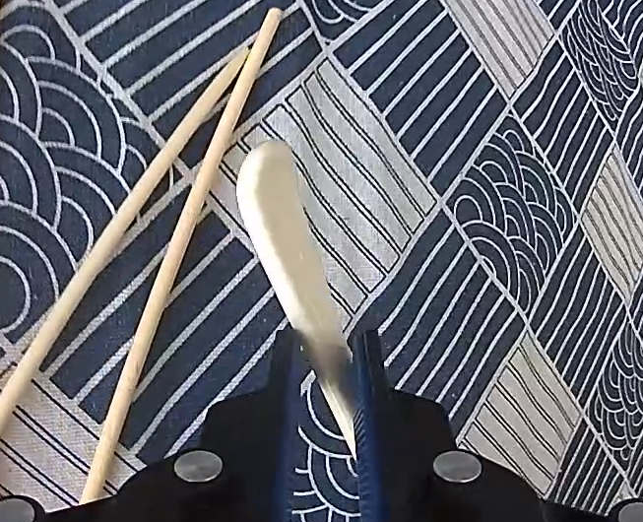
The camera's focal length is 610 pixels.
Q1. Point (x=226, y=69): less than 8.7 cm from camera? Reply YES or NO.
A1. NO

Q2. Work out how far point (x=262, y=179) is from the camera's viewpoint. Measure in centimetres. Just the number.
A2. 11.5

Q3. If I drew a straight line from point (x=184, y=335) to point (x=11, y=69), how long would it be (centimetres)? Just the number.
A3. 9.2

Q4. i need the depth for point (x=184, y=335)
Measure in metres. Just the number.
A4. 0.175

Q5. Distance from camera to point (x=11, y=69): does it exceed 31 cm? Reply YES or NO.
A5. NO

